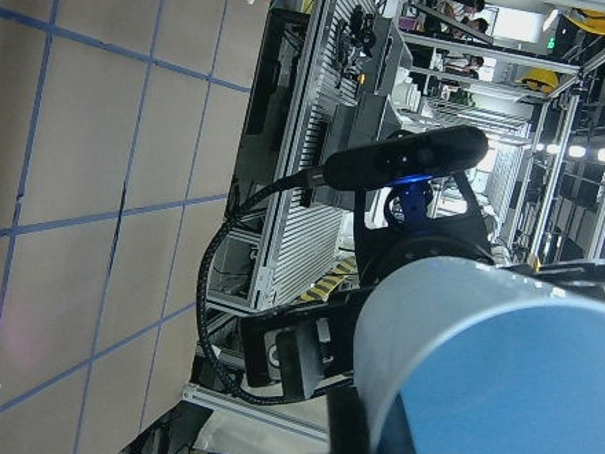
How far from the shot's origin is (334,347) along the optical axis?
25.6 centimetres

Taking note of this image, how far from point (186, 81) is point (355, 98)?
55.24 inches

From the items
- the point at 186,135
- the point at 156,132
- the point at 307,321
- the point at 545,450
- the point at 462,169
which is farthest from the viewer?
the point at 186,135

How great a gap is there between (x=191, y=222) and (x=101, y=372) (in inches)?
13.47

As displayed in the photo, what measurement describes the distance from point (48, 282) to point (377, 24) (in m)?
1.805

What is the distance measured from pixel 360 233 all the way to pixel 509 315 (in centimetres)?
15.5

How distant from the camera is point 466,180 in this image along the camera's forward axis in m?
0.334

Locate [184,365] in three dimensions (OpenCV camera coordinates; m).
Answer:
(-0.268, 0.315, 1.477)

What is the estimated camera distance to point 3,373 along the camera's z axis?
2.685 ft

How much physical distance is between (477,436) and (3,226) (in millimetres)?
677

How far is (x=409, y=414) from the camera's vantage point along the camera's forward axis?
19.9cm

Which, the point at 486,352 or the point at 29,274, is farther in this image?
the point at 29,274

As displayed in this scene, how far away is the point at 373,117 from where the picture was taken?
2148 mm

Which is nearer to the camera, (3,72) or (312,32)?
(3,72)

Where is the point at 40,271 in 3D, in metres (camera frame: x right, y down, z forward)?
(-0.339, 0.057, 0.836)

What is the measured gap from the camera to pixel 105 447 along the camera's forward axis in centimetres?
117.4

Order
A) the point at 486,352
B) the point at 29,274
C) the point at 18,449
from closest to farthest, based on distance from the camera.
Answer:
the point at 486,352 → the point at 29,274 → the point at 18,449

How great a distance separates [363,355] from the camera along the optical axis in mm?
165

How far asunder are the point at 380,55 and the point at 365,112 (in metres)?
0.323

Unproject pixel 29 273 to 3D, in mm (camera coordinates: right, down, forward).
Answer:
(-344, 58, 814)

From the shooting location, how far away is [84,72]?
0.806 metres

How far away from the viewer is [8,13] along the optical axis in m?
0.654

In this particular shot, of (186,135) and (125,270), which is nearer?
(125,270)
